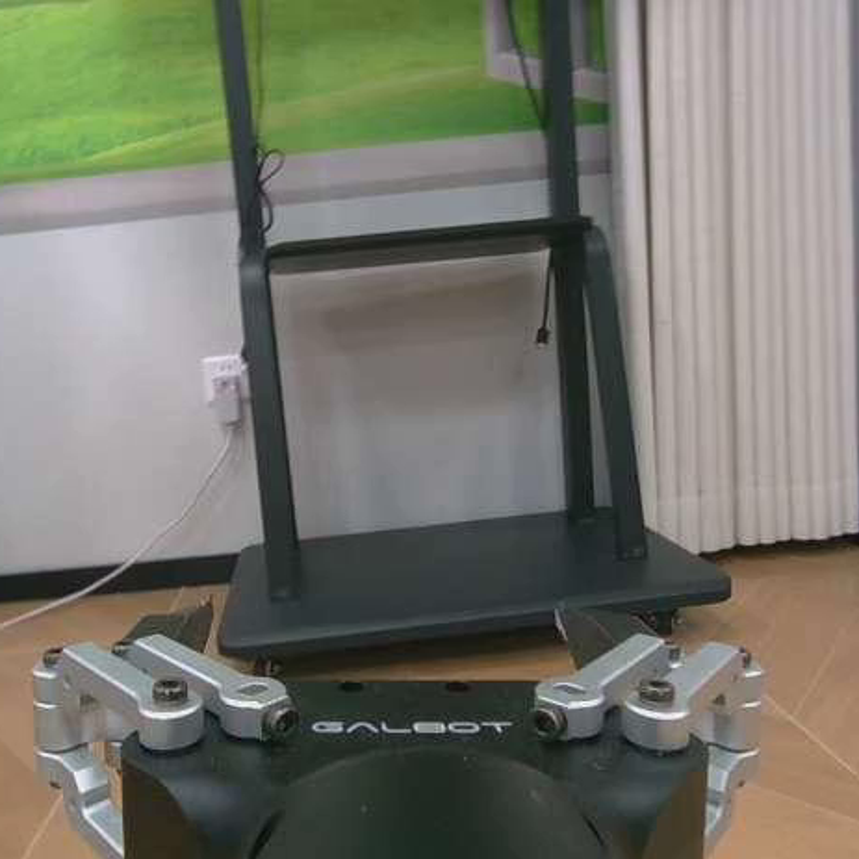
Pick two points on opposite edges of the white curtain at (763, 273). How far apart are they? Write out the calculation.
True span ≈ 37.3 cm
Opposite edges: (626, 277), (854, 272)
Apparent span = √((854 - 626)² + (277 - 272)²) = 228 px
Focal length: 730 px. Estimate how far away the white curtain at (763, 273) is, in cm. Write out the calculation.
Depth = focal length × true span / apparent span = 730 × 37.3 / 228 = 119.4 cm
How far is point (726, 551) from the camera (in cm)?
130.4
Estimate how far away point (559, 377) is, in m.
1.27
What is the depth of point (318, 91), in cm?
126.9
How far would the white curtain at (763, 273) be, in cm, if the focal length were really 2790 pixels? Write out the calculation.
Depth = focal length × true span / apparent span = 2790 × 37.3 / 228 = 456.4 cm
